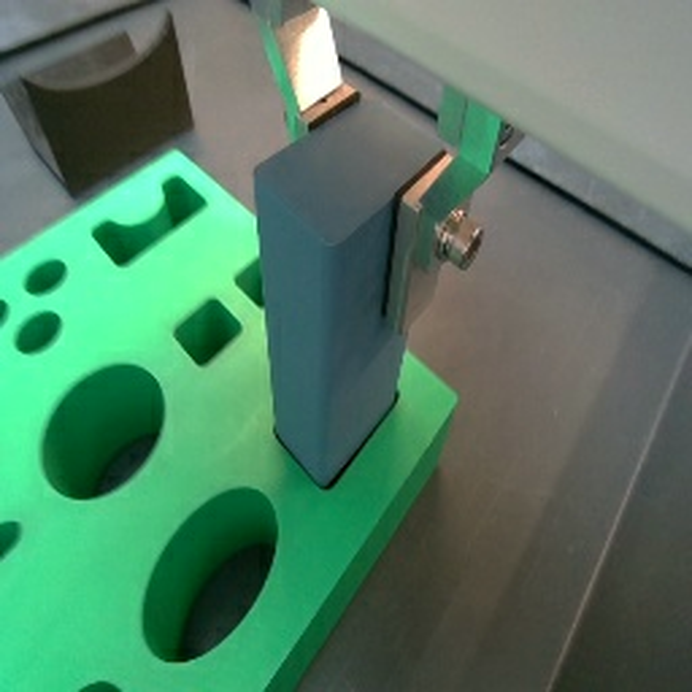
the spot at pixel (228,625) distance from lens: 19.4 centimeters
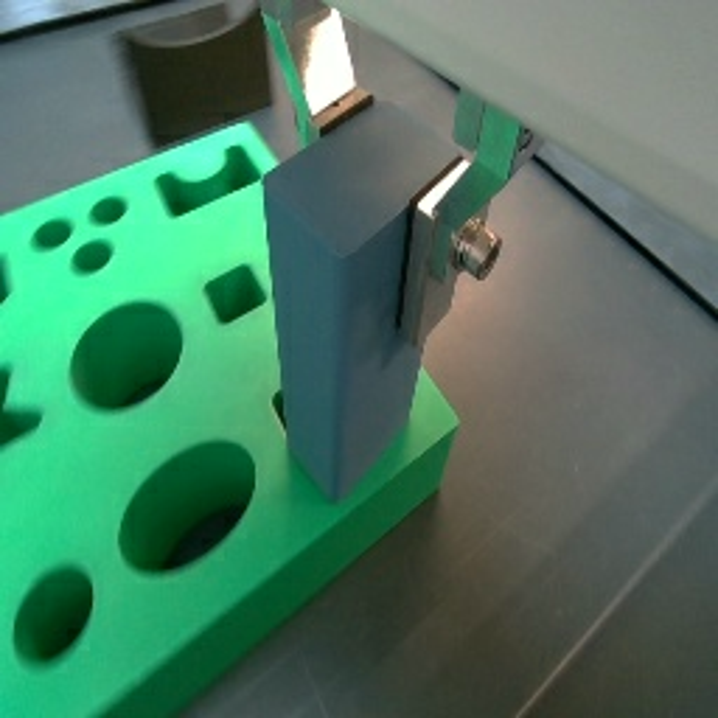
the spot at pixel (136,576) distance from lens: 16.4 centimeters
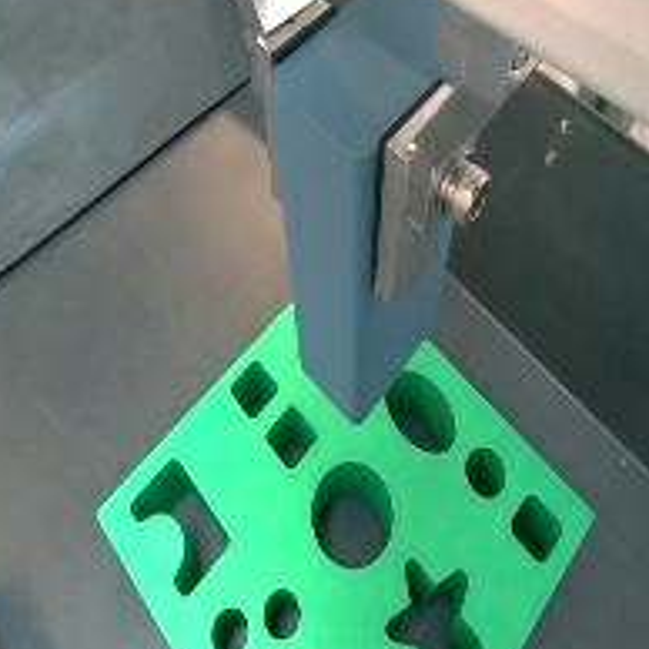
the spot at pixel (95,255) distance from lens: 48.4 centimeters
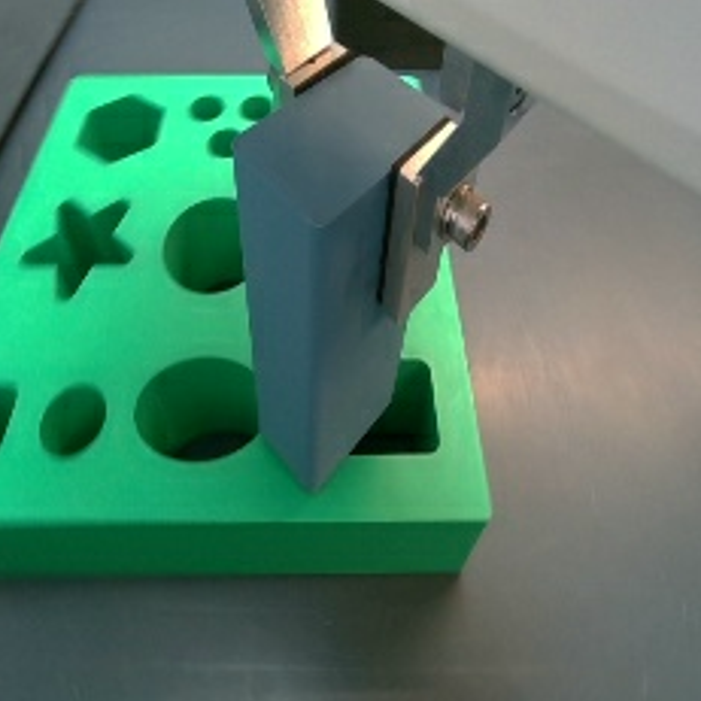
the spot at pixel (277,389) distance from lens: 15.2 centimeters
